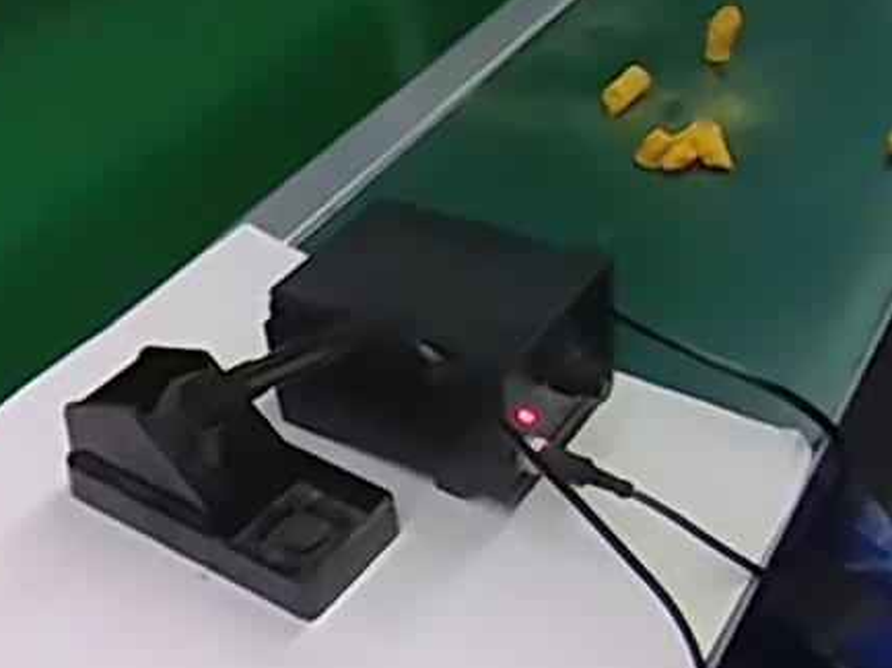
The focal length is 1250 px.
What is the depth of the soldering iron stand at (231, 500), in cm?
60.6
